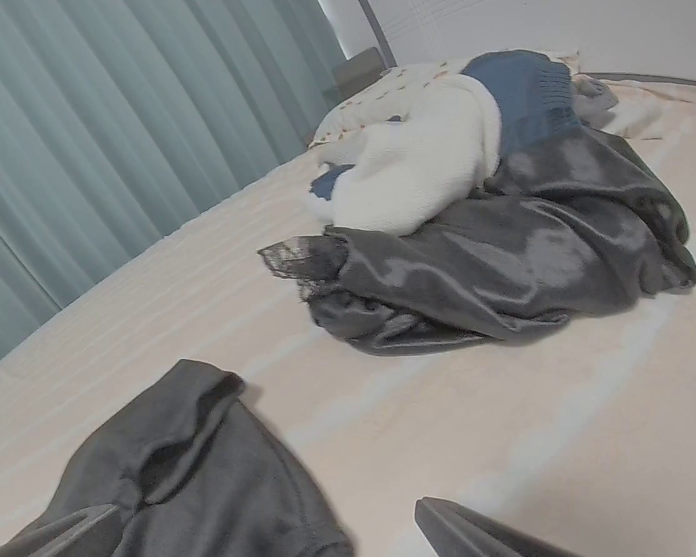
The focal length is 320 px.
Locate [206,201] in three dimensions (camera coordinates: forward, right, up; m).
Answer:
(1.309, -0.588, 0.350)

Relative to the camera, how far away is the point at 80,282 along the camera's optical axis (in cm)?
111.7

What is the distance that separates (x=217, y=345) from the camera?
0.250 metres

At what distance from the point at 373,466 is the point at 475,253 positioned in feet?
0.389

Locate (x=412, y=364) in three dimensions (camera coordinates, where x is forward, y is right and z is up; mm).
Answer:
(169, 35, -43)

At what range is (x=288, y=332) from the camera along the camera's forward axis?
0.231 metres

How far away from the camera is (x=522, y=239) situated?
0.550 feet

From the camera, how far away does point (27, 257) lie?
3.179 ft

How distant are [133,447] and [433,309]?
179 mm

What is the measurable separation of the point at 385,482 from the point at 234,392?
0.313ft

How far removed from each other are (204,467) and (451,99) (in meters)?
0.296

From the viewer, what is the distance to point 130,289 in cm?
56.2

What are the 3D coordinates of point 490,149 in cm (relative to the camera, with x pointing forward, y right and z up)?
(22.5, 10.1, 9.0)

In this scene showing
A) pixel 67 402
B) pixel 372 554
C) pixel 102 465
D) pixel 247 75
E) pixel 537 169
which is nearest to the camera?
pixel 372 554

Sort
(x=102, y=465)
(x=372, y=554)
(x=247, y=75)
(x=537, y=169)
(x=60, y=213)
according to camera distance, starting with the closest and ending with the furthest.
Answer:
(x=372, y=554) < (x=102, y=465) < (x=537, y=169) < (x=60, y=213) < (x=247, y=75)

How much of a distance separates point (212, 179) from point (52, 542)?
143.8cm

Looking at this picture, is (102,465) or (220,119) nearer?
(102,465)

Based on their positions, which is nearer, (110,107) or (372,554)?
(372,554)

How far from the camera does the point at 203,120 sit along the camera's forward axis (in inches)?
47.69

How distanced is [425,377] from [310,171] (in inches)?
25.96

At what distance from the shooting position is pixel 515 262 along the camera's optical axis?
163 mm

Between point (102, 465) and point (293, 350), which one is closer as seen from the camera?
point (102, 465)

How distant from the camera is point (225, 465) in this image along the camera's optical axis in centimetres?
13.1
